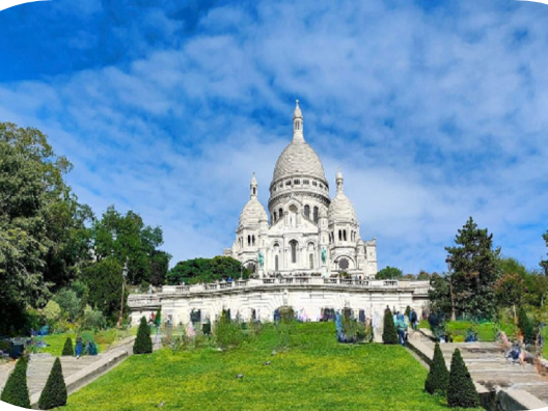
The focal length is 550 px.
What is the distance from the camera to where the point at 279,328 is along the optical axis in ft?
95.3

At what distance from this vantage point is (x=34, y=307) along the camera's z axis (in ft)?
119

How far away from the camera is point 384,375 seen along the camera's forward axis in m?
19.9

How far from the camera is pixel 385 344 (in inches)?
988

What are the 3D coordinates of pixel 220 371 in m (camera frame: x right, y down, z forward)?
(-2.05, 6.35, 21.29)

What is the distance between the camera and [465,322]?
35.5 m

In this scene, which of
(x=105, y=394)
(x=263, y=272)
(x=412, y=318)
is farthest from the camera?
(x=263, y=272)

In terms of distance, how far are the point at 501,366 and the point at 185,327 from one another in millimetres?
16589

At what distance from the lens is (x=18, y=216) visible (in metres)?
33.4

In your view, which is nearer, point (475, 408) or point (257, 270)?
point (475, 408)

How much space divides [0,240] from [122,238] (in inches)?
1338

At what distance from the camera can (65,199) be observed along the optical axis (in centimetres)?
4573

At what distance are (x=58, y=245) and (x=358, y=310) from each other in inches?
886

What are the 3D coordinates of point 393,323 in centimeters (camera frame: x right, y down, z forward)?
(558, 549, 2571)

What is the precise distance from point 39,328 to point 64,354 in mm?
12353

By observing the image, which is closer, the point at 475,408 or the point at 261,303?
the point at 475,408

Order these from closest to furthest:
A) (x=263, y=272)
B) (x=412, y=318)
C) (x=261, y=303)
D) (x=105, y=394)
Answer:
(x=105, y=394) → (x=412, y=318) → (x=261, y=303) → (x=263, y=272)

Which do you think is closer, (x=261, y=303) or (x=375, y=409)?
(x=375, y=409)

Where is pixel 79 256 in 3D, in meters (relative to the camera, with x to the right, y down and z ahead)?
(-19.15, 5.06, 54.90)

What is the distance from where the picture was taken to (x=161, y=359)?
24180 millimetres

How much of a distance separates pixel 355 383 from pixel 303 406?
3.31 meters

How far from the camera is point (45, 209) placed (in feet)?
113

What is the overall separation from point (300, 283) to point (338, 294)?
10.6 feet
